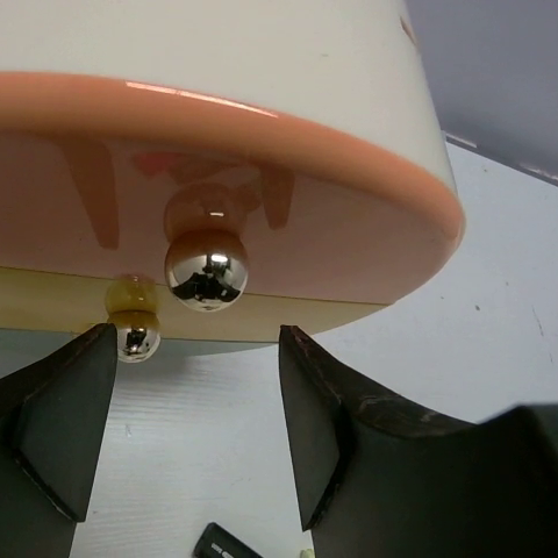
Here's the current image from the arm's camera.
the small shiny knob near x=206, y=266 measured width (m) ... 0.021
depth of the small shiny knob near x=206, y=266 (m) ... 0.111
